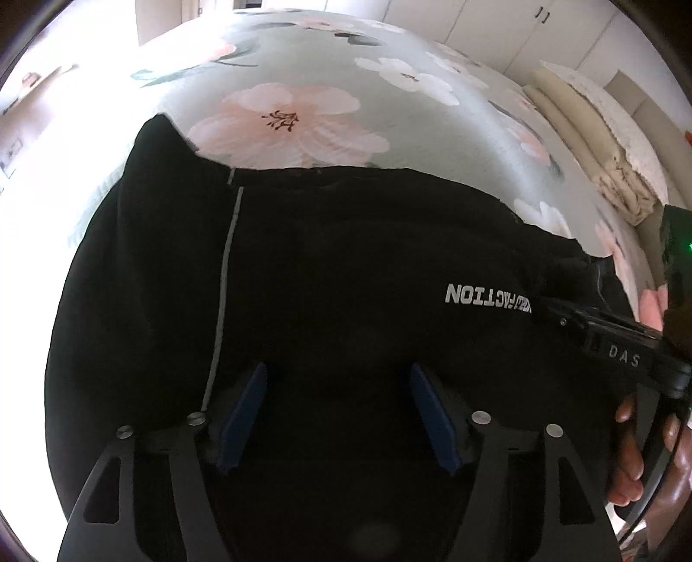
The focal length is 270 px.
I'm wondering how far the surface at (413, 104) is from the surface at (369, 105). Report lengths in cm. 8.4 centimetres
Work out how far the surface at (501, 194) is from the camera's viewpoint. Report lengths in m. 0.271 metres
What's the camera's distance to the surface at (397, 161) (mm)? 241 millimetres
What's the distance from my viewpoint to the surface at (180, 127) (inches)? 7.9 inches
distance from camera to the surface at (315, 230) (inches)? 5.3 inches
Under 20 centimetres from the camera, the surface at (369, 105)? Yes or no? no
